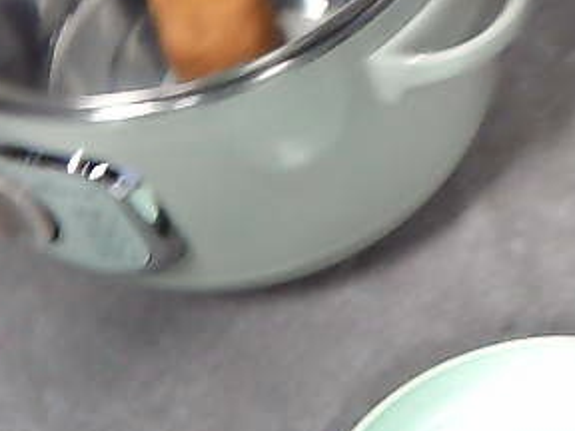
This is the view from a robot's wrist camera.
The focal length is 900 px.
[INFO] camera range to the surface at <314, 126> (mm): 332
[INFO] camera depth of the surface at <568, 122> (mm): 434
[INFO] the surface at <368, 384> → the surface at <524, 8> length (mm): 168
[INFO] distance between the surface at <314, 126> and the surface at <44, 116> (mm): 92
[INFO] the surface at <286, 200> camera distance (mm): 354
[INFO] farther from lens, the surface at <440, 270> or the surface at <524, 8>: surface at <440, 270>
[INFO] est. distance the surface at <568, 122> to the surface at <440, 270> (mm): 103
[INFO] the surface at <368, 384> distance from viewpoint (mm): 383
